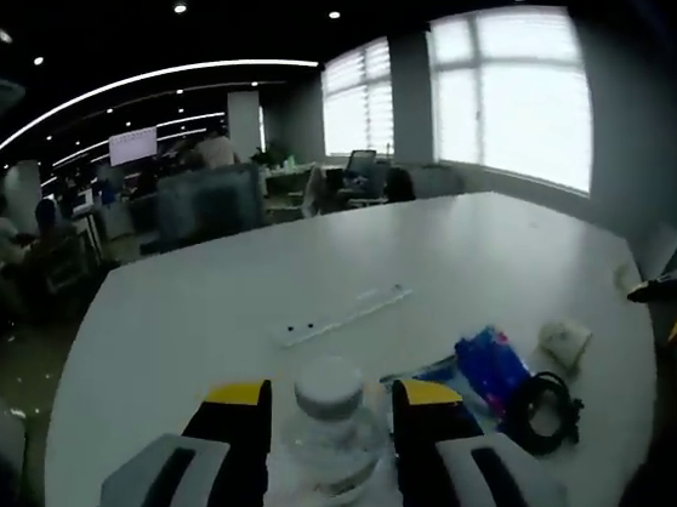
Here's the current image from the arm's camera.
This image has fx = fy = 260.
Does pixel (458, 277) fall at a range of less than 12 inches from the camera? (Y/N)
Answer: N
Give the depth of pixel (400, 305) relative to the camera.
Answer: about 21.2 inches
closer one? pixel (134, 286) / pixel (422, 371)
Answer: pixel (422, 371)
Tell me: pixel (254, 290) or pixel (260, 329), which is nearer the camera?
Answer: pixel (260, 329)
